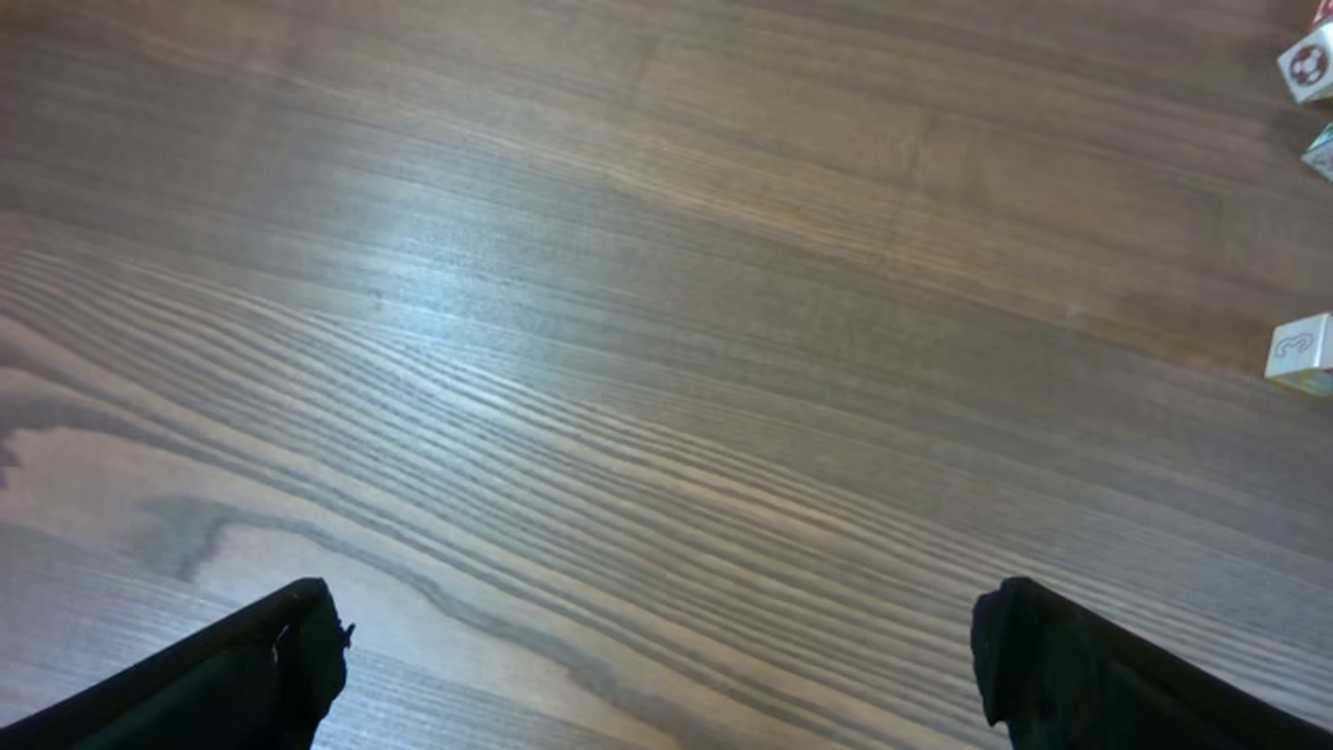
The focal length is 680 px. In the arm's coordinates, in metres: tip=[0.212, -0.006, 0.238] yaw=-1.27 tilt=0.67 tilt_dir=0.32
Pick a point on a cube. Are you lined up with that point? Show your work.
Cube: at (1298, 367)
Spot straight below the gripper: (669, 550)
Gap right in the image ≈ 0.322 m
Gap up in the image ≈ 0.095 m
Image right, in the arm's axes = (cos(yaw), sin(yaw)) = (cos(-1.27), sin(-1.27)) = (0.296, -0.955)
Image up, in the arm's axes = (-sin(yaw), cos(yaw)) = (0.955, 0.296)
Move = gap right * image right + gap up * image up = 0.322 * (0.296, -0.955) + 0.095 * (0.955, 0.296) = (0.186, -0.279) m
Target = tip + move = (0.212, -0.006) + (0.186, -0.279) = (0.398, -0.285) m
Length of the move = sqrt(0.186^2 + (-0.279)^2) = 0.335 m
Lined up (within 0.02 m)? 0.335 >= 0.02, so no
